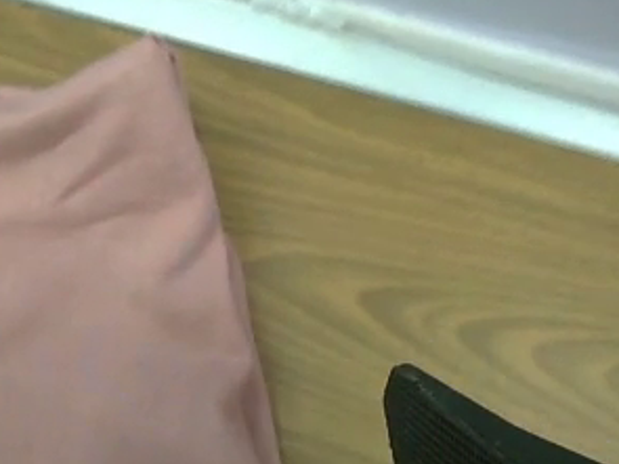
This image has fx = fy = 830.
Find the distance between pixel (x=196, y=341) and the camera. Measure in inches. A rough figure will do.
9

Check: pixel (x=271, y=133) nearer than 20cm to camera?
no

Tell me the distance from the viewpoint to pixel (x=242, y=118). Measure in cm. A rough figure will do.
27

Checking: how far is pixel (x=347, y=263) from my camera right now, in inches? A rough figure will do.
10

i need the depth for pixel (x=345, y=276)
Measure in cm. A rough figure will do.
25

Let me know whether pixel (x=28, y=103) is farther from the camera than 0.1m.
yes

